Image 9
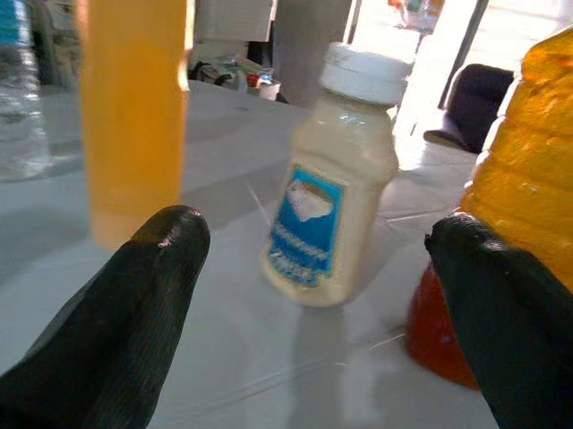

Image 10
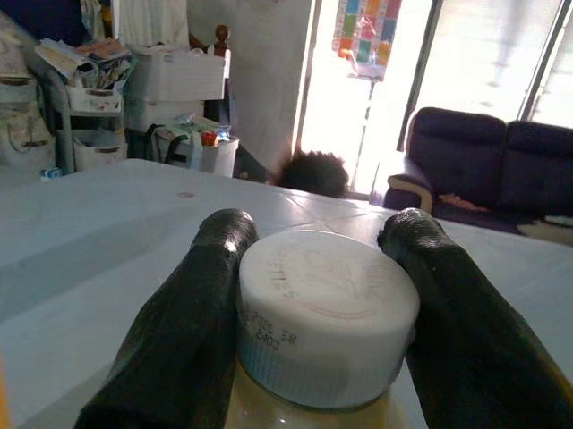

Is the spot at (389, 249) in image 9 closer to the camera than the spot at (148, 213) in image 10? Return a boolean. true
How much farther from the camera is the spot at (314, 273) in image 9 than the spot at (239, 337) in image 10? 4.6 in
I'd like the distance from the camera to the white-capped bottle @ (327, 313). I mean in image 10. roughly 2.5 in
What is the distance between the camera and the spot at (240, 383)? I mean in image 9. roughly 6.1 in
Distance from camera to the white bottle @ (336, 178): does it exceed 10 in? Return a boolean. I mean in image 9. false
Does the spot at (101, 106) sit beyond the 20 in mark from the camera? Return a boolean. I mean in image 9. false
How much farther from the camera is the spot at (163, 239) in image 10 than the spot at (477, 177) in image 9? 8.5 in
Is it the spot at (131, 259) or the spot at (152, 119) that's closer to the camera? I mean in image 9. the spot at (131, 259)
